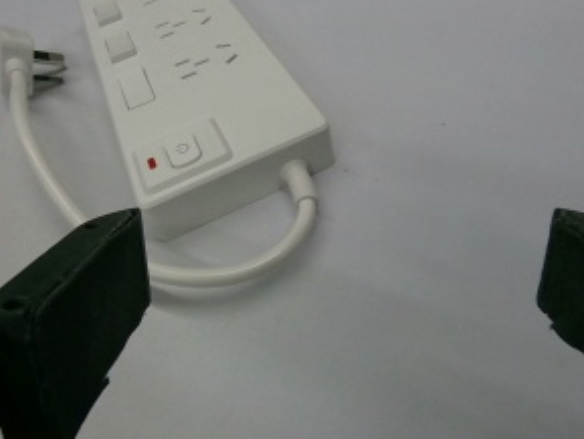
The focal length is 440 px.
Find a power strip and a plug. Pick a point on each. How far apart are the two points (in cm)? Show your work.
Power strip: pixel (219, 120), depth ≈ 19.6 cm
Plug: pixel (21, 57), depth ≈ 24.6 cm
Gap across the image ≈ 13.0 cm
Depth gap = 24.6 - 19.6 = 5.0 cm
Distance = sqrt(gap across the image^2 + depth gap^2) = sqrt(13.0^2 + 5.0^2) = 13.9 cm
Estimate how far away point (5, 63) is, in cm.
24.3
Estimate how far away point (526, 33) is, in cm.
24.3
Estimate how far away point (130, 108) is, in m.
0.210
